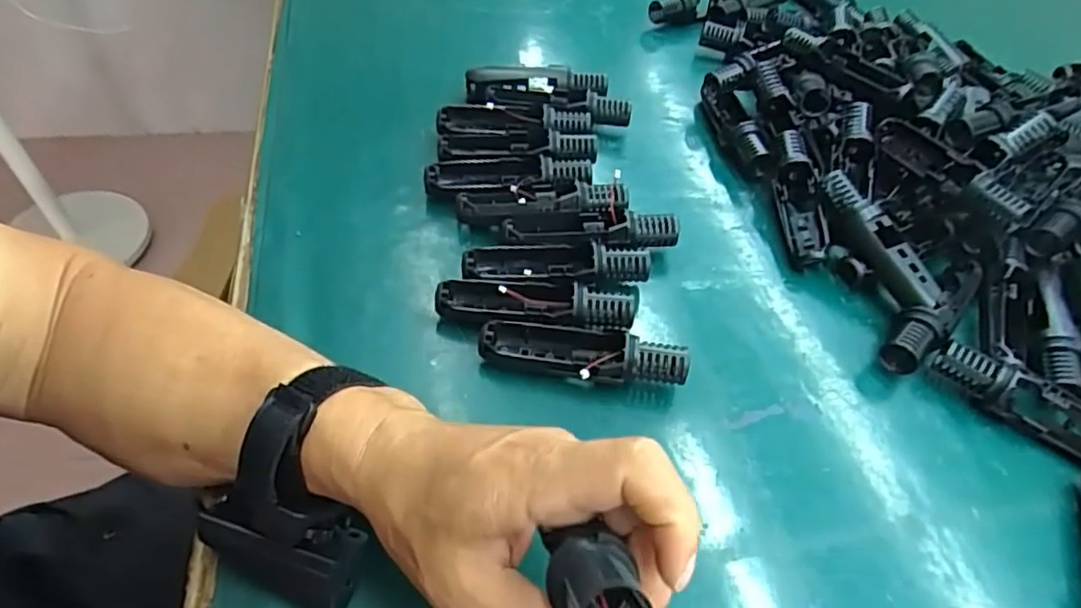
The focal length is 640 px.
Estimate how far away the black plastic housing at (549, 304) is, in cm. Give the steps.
Edge pixels: (434, 301), (637, 307)
Real size ≈ 12.7 cm
Size in pixels = √((637 - 434)² + (307 - 301)²) = 203 px
Depth = focal length · real size / size in pixels = 640 · 12.7 / 203 = 40.0 cm
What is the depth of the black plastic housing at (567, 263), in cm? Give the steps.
Edge pixels: (462, 259), (650, 263)
Real size ≈ 12.4 cm
Size in pixels = √((650 - 462)² + (263 - 259)²) = 188 px
Depth = focal length · real size / size in pixels = 640 · 12.4 / 188 = 42.2 cm
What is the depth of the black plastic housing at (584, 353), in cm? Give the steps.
Edge pixels: (477, 345), (689, 364)
Real size ≈ 12.7 cm
Size in pixels = √((689 - 477)² + (364 - 345)²) = 213 px
Depth = focal length · real size / size in pixels = 640 · 12.7 / 213 = 38.2 cm
